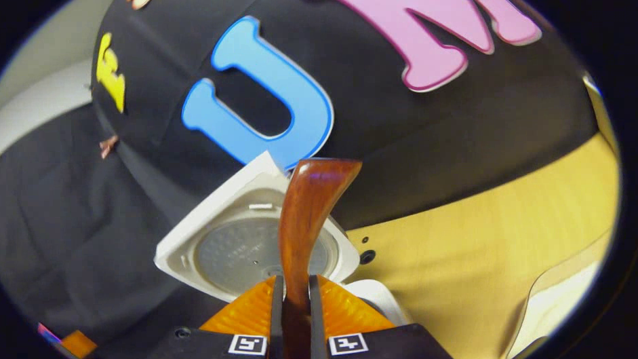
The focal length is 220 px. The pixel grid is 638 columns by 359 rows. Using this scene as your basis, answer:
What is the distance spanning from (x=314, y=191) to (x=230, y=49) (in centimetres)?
33.9

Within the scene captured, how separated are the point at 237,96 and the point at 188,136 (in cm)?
17.3

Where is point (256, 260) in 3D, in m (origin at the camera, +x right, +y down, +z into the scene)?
(-0.078, 0.119, 0.254)

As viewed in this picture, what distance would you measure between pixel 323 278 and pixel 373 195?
1.222 feet

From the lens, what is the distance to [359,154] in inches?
15.35

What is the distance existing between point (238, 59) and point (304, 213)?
1.086ft

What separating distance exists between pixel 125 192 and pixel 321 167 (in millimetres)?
689

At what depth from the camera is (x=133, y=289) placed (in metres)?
0.570

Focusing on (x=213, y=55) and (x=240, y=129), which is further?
(x=240, y=129)

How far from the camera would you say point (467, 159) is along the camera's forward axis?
343mm

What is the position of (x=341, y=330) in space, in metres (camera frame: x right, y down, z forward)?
(0.013, 0.075, 0.074)

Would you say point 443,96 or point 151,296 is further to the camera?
point 151,296

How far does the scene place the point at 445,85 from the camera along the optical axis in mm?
255

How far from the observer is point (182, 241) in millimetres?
192

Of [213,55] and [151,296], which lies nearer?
[213,55]

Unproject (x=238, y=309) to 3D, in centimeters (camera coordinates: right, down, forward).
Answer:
(-3.9, 7.6, 8.8)

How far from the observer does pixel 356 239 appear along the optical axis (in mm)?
595

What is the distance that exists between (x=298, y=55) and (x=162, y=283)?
963mm

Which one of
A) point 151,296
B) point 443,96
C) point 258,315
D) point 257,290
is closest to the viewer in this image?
point 258,315

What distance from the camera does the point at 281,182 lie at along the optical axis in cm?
18.5

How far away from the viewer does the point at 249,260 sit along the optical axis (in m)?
0.252

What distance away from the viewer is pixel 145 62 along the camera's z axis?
0.326 meters

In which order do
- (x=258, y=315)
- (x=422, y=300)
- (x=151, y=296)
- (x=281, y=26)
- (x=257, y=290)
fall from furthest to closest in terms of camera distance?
1. (x=151, y=296)
2. (x=422, y=300)
3. (x=281, y=26)
4. (x=257, y=290)
5. (x=258, y=315)
